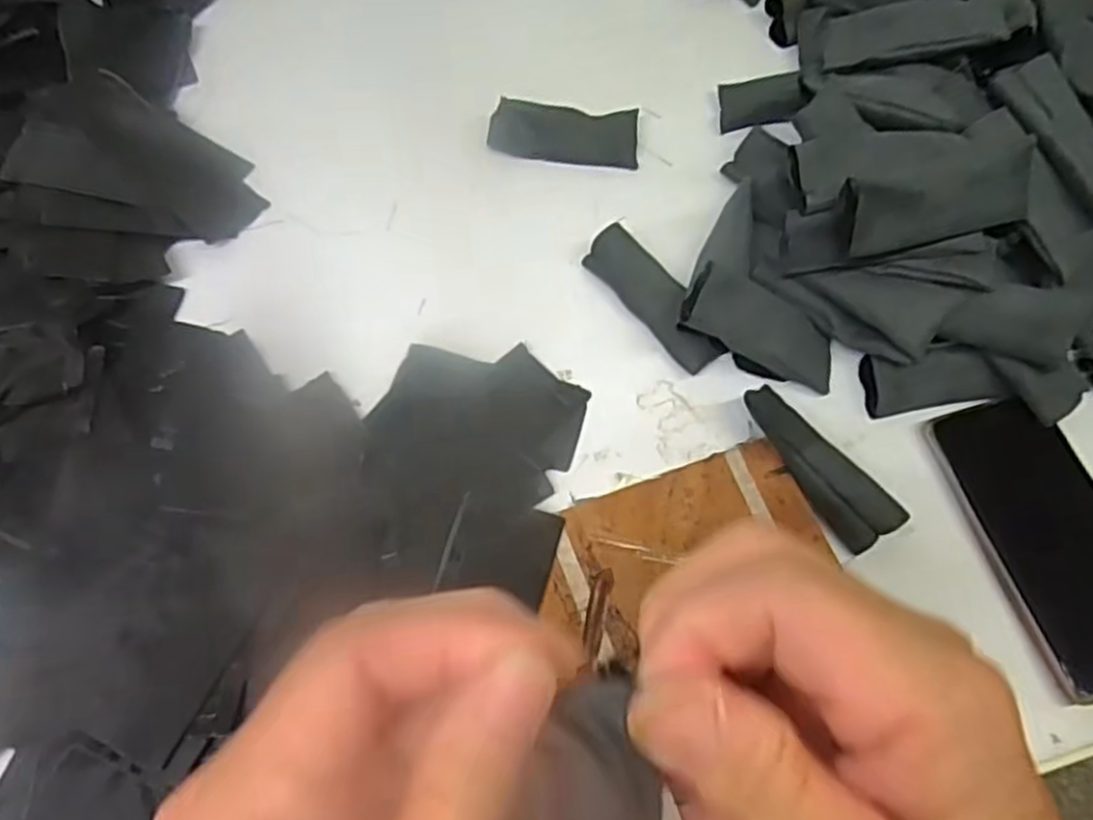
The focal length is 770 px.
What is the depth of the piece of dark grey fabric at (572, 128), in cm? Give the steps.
Endpoints: (488, 126), (637, 140)
Physical span ~ 10.3 cm
Span in the image = sqrt((637 - 488)**2 + (140 - 126)**2) = 150 px
Depth = focal length * physical span / span in the image = 770 * 10.3 / 150 = 52.9 cm
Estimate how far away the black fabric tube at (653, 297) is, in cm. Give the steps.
Endpoints: (595, 237), (714, 360)
Physical span ~ 10.6 cm
Span in the image = sqrt((714 - 595)**2 + (360 - 237)**2) = 171 px
Depth = focal length * physical span / span in the image = 770 * 10.6 / 171 = 47.7 cm
